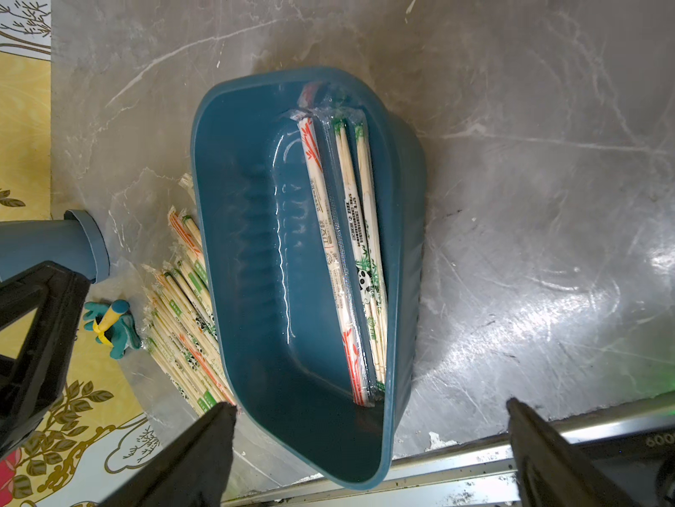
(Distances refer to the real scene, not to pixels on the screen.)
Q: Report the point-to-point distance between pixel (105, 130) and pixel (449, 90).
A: Between pixel (105, 130) and pixel (449, 90), the distance is 468 millimeters.
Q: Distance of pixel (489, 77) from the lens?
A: The photo places pixel (489, 77) at a depth of 146 millimeters.
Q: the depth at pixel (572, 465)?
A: Along the camera's viewing axis, pixel (572, 465) is 58 millimeters out.
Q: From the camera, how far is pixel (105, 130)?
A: From the viewpoint of this photo, pixel (105, 130) is 420 millimeters away.
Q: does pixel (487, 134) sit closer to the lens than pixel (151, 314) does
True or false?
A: True.
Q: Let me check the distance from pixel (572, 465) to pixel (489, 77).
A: From pixel (572, 465) to pixel (489, 77) it is 161 millimeters.
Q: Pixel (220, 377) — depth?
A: Seen from the camera, pixel (220, 377) lies at a depth of 408 millimeters.
